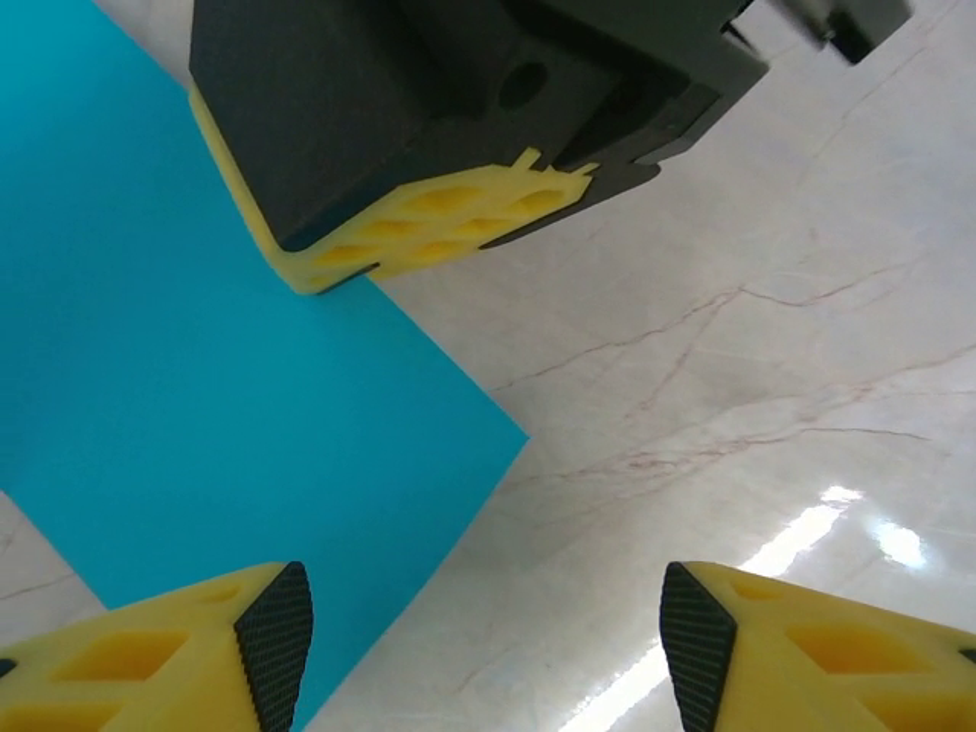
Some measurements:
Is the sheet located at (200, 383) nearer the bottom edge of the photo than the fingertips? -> No.
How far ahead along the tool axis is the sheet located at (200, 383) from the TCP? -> About 6.0 centimeters.
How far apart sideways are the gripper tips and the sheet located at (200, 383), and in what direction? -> For the sheet located at (200, 383): 6.8 centimeters to the left.
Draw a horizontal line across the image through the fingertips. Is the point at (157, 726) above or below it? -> In the image, the point at (157, 726) is below the fingertips.
